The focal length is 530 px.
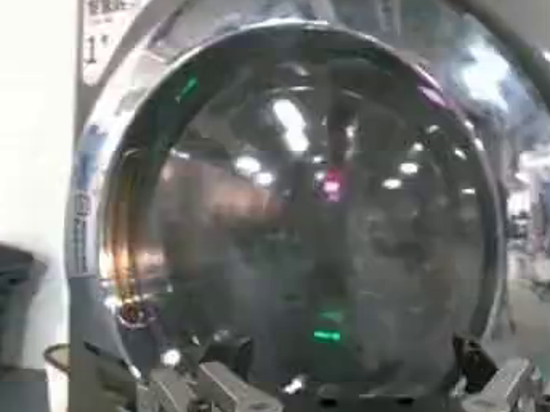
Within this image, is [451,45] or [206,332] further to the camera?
[206,332]

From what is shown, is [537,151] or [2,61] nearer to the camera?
[537,151]

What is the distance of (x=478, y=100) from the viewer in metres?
0.456

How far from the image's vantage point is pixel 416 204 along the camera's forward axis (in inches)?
20.99

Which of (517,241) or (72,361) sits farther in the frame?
(72,361)

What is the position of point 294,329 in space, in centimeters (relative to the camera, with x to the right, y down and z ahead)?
(2.3, 14.0, 60.0)

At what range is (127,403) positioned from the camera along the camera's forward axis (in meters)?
0.626

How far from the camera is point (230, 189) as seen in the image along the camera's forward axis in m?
0.624

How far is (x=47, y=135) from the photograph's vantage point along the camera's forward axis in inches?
73.79

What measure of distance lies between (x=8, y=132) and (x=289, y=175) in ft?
5.559

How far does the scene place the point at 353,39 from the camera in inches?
19.94

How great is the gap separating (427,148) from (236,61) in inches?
8.65

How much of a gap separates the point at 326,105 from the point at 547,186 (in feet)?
0.789

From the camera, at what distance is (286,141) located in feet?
1.951

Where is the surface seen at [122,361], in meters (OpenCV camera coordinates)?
(-0.168, 0.173, 0.605)

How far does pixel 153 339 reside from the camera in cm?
61.6

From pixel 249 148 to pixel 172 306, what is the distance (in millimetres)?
206

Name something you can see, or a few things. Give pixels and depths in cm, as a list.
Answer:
- door [327,223]: 57.9 cm
